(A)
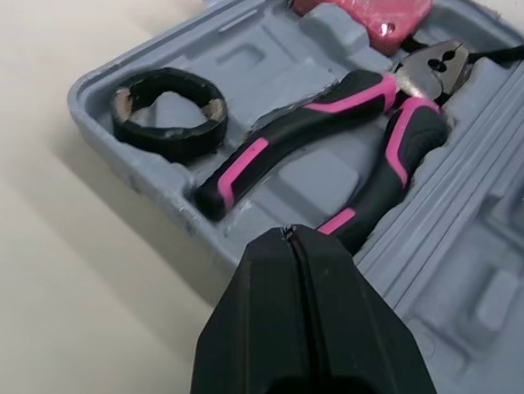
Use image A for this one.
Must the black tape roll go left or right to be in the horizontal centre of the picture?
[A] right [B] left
[A]
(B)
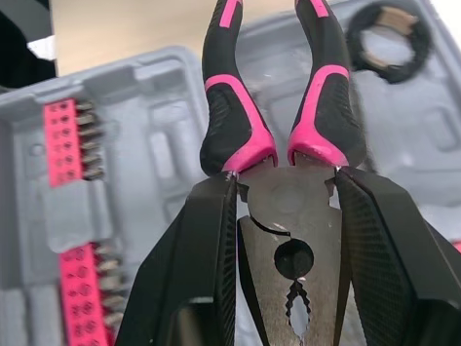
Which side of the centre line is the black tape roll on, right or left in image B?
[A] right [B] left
[A]
